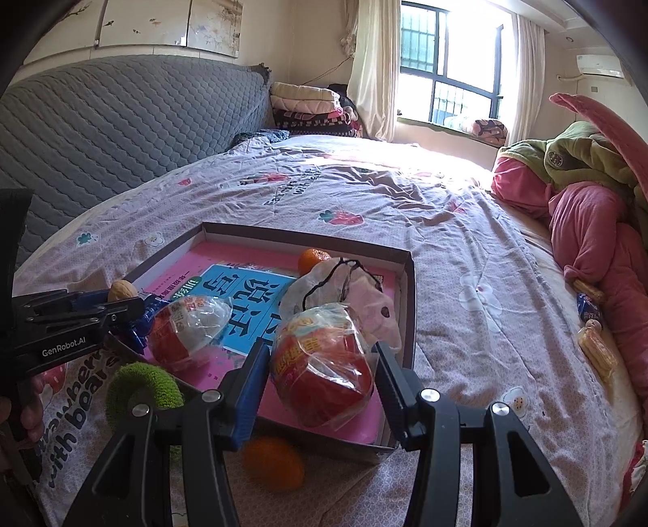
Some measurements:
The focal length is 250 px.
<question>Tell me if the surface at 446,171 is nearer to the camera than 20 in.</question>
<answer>no</answer>
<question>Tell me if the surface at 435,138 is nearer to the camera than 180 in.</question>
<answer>yes</answer>
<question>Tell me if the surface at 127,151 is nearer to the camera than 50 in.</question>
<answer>yes</answer>
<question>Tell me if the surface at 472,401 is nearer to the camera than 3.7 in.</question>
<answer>no</answer>
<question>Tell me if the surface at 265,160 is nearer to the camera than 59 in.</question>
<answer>yes</answer>
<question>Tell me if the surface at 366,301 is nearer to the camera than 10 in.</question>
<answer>yes</answer>
